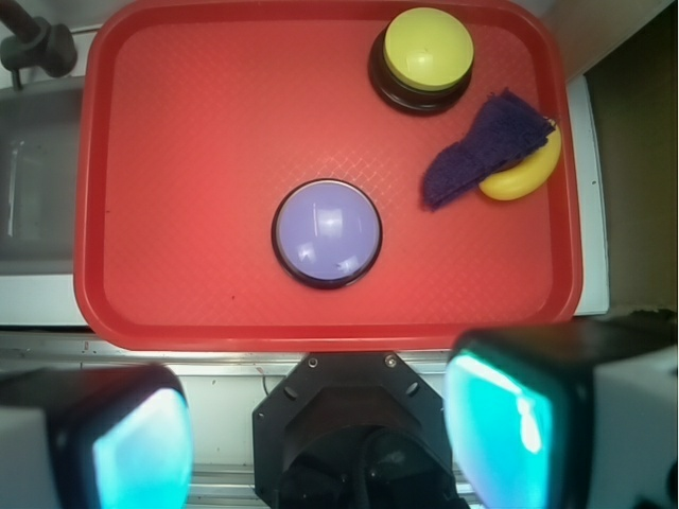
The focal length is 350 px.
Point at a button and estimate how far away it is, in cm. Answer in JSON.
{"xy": [326, 231], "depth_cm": 25.4}
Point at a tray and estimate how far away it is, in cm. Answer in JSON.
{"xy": [192, 128], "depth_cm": 29.0}
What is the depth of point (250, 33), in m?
0.296
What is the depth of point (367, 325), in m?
0.285
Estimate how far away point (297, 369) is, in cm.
26.8
